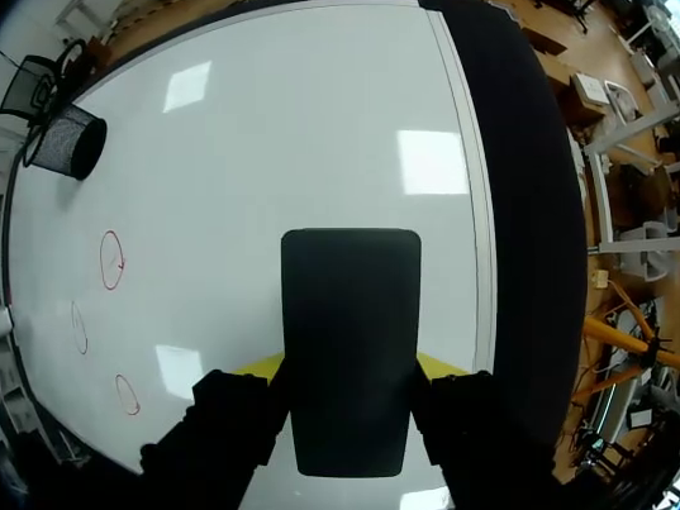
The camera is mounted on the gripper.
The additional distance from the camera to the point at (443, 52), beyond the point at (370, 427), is 0.092 metres.
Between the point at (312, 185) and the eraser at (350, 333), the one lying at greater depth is the point at (312, 185).
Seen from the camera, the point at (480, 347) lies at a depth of 0.179 metres.
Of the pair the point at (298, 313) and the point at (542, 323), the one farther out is the point at (542, 323).
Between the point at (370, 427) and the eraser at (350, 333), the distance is 0.044 metres.
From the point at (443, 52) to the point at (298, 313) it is 0.258 metres.
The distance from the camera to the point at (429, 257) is 0.183 metres.
